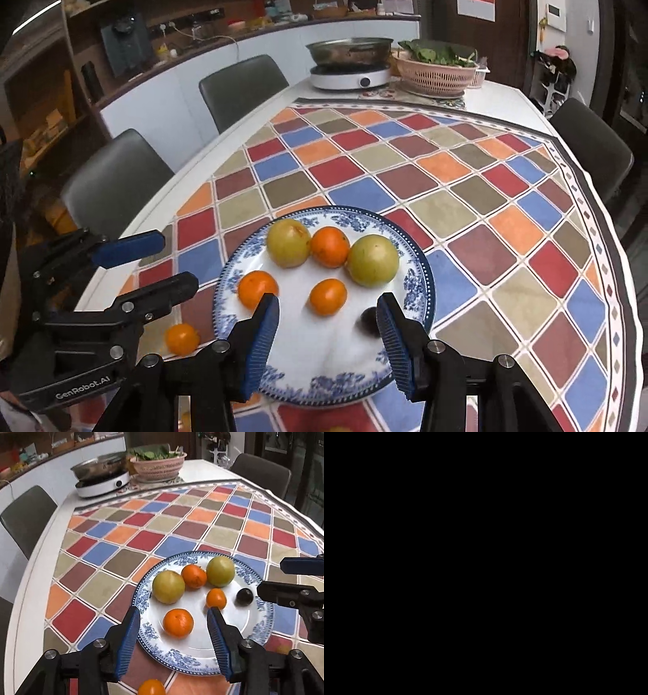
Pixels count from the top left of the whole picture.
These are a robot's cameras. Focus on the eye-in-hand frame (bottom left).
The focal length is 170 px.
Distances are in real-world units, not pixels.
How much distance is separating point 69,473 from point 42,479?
1.061ft

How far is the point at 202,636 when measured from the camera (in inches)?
8.54

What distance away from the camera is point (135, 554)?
1.175 feet

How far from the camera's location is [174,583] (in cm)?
24.2

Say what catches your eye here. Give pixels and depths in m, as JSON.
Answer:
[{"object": "multicoloured checked cloth", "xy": [175, 521], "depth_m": 0.432}, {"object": "white induction cooker", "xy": [103, 485], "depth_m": 0.608}, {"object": "pink basket", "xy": [158, 467], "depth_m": 0.604}, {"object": "blue-patterned white plate", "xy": [257, 626], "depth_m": 0.206}, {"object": "white table", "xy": [43, 547], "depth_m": 0.438}, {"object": "small orange fruit", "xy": [151, 693], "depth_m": 0.151}]

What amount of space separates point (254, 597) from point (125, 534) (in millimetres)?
319

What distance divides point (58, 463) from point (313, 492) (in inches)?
94.24

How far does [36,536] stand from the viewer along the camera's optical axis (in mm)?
619

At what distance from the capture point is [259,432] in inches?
49.05

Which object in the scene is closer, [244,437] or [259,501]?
[259,501]

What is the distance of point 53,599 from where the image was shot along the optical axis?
293mm

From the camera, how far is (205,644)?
0.679 feet

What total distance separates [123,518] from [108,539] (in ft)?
0.319

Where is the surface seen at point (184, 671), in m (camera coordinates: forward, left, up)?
(0.178, -0.025, -0.128)

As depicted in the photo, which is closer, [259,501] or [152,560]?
[152,560]

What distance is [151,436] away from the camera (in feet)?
5.884

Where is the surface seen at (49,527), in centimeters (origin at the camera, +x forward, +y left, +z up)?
(52.7, 41.1, 13.0)

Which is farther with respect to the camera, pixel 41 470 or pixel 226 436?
pixel 226 436
